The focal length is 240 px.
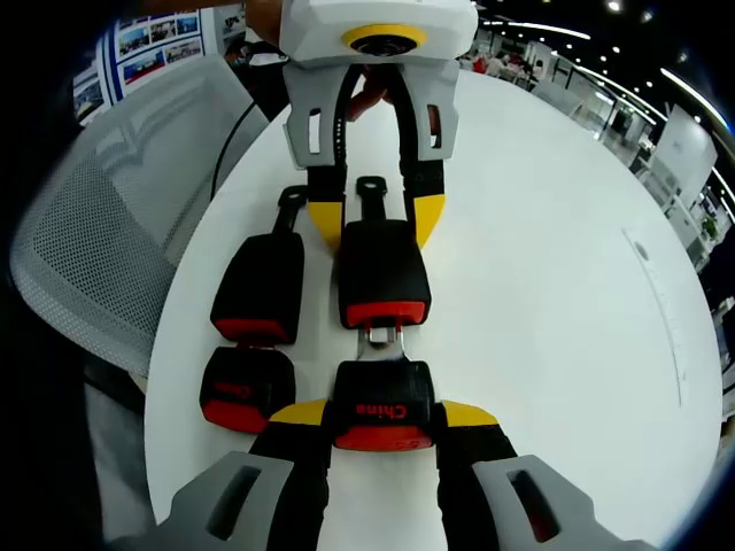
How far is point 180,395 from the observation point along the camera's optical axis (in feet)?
0.400

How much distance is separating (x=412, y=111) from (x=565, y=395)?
0.221 m

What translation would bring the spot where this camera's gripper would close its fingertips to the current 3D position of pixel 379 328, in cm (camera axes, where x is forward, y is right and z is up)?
(1.9, -0.2, 3.6)

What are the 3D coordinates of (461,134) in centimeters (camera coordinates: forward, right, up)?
(32.0, 13.7, 24.2)

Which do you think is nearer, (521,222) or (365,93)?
(365,93)

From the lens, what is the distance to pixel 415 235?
167mm

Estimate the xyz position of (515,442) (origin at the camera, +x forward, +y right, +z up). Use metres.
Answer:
(0.115, 0.091, -0.103)

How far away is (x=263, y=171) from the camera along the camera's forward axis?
0.251 metres

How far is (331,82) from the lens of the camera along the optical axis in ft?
0.305

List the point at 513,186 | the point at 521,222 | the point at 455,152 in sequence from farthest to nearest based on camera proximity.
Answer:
1. the point at 455,152
2. the point at 513,186
3. the point at 521,222

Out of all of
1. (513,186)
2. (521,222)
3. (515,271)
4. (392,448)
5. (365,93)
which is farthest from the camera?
(513,186)

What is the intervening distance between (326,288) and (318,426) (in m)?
0.106

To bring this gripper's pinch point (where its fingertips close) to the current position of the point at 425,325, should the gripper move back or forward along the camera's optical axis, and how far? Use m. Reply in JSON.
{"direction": "forward", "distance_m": 0.033}

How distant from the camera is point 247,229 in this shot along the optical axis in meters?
0.201

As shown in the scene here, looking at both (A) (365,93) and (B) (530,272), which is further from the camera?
(B) (530,272)

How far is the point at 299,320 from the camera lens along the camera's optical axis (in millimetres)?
158

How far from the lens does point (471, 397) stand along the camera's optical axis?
0.134m

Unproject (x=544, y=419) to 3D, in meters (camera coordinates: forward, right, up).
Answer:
(0.121, 0.119, -0.094)

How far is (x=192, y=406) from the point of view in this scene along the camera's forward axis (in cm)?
11.9

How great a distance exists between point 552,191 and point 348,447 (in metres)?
0.376

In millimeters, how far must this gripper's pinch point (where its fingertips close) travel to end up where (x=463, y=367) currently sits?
56

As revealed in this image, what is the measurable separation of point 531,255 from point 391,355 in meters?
0.163

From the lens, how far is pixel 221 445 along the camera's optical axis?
4.29 inches

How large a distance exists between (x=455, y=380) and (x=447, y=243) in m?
0.110

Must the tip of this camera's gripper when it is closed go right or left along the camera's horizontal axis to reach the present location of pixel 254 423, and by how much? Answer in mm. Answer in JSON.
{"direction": "left", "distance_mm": 66}

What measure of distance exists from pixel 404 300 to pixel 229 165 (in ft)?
1.102
